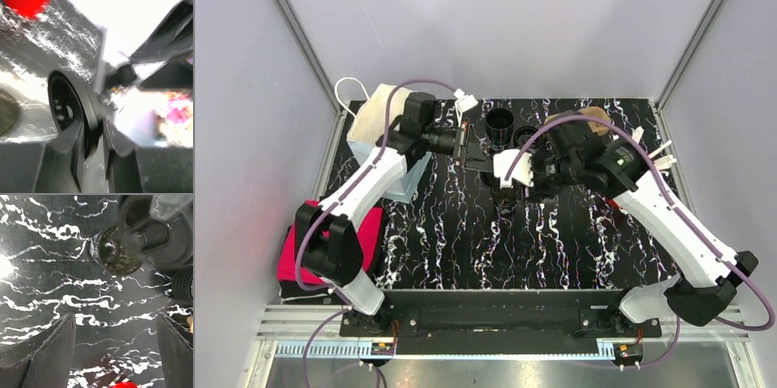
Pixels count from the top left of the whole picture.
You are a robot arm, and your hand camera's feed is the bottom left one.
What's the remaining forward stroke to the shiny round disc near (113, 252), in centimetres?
about 26.6cm

